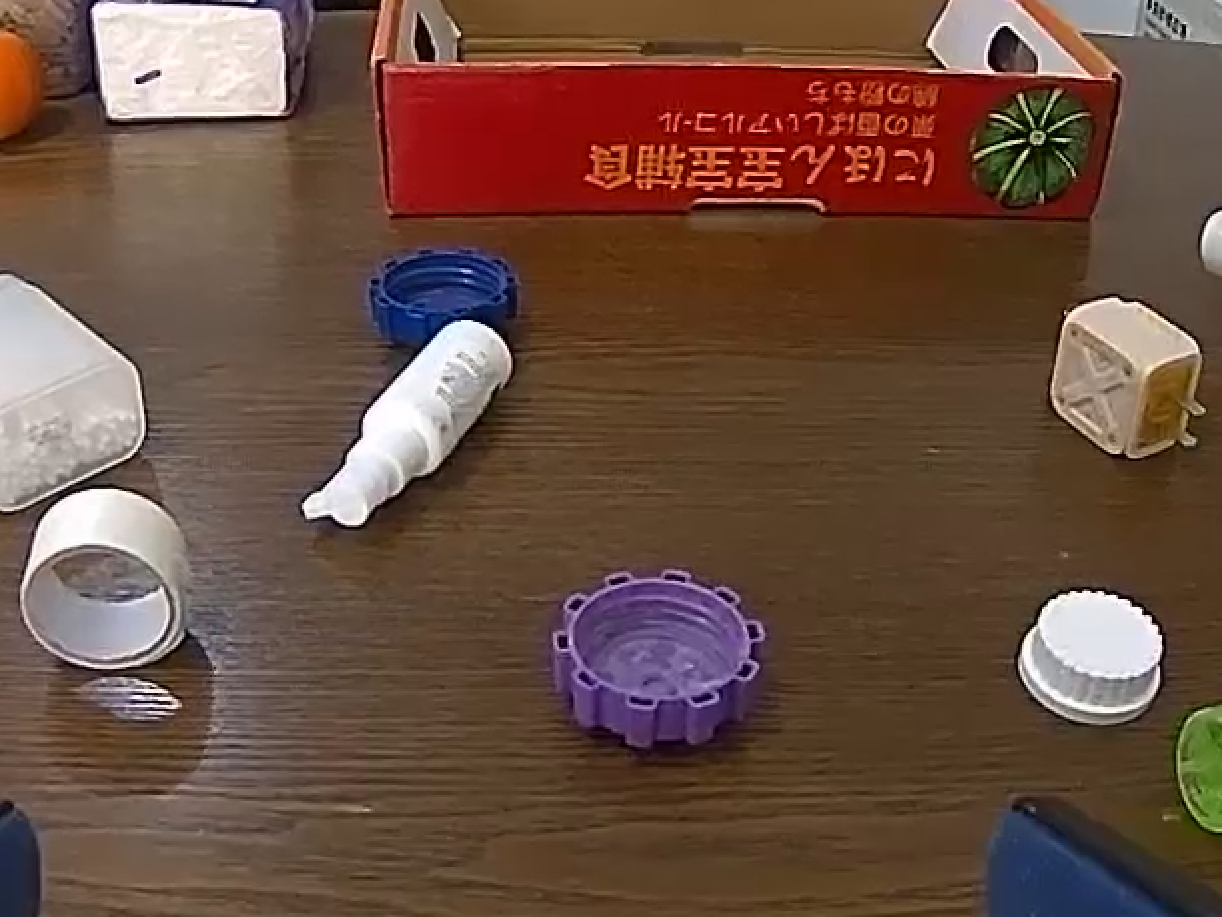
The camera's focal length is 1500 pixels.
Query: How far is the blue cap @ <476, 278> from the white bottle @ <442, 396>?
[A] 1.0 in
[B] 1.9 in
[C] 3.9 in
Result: [C] 3.9 in
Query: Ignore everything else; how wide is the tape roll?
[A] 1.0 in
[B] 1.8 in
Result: [B] 1.8 in
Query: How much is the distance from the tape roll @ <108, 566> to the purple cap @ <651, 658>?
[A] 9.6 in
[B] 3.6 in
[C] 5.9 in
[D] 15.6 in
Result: [C] 5.9 in
